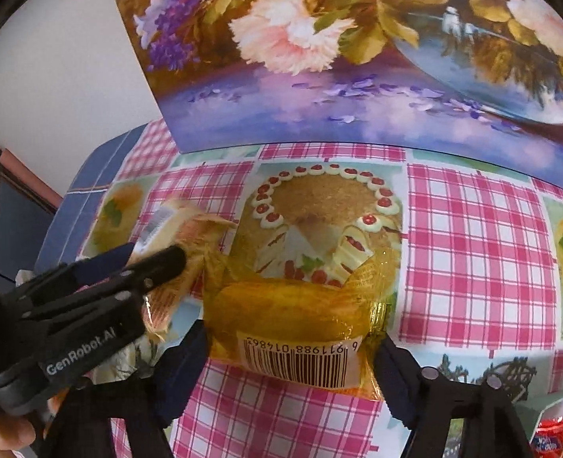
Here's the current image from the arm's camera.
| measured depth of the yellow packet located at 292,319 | 0.092 m |
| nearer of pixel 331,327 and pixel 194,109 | Pixel 331,327 |
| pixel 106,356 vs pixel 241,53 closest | Pixel 106,356 |
